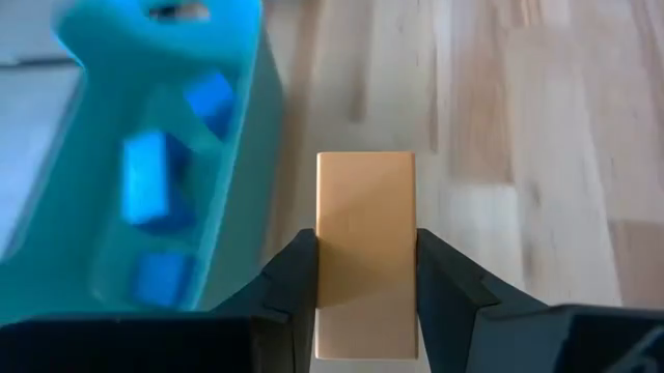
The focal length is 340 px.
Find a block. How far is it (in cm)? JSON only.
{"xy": [365, 195], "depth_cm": 9.4}
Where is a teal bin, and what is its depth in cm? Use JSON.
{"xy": [67, 270], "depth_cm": 21.3}
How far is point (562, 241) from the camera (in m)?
0.18
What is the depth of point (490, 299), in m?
0.06
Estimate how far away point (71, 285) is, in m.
0.21
